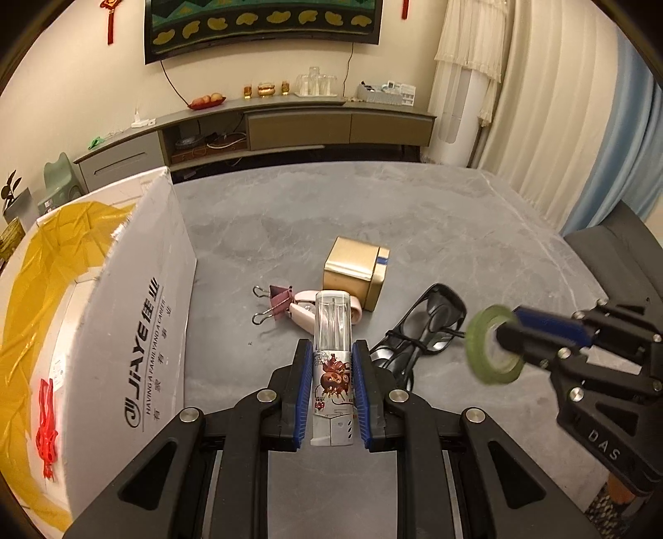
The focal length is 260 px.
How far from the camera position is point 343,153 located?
1525 millimetres

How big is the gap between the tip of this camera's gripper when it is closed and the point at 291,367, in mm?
37

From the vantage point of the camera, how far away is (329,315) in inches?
5.25

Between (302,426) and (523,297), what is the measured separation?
327mm

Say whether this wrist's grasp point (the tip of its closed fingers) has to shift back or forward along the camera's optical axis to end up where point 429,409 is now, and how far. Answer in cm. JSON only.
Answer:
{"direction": "back", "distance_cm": 6.0}

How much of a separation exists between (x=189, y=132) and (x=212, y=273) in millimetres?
1600

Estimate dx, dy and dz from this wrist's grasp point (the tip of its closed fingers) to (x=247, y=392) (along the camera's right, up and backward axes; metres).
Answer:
(-0.067, -0.054, -0.050)

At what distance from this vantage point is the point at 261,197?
36.9cm

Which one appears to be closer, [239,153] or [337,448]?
[337,448]

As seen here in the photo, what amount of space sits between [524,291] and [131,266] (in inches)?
16.41

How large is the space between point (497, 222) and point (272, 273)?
390 millimetres

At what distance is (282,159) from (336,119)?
1.431 ft

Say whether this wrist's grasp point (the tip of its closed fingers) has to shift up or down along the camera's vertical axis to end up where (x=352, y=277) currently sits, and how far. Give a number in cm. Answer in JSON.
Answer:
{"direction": "up", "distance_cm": 3.8}

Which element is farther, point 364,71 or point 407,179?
point 364,71

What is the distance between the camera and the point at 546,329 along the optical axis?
0.351ft

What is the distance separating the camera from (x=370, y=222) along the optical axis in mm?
339

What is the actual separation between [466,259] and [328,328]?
0.255 m

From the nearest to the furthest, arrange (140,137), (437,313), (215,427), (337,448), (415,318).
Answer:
(215,427) → (337,448) → (437,313) → (415,318) → (140,137)

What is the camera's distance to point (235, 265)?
0.890 feet

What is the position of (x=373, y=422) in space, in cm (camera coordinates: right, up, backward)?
(1.3, -4.4, -7.1)

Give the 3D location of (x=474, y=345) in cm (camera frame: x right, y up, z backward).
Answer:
(7.6, -3.4, -11.7)

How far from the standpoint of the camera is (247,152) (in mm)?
1228

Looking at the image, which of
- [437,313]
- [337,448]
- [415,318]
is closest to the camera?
[337,448]

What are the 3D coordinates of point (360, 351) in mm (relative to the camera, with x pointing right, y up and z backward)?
(13, -31, -110)

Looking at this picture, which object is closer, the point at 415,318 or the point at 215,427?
the point at 215,427

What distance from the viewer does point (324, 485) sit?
0.451 ft

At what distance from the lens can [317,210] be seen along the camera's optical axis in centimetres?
34.9
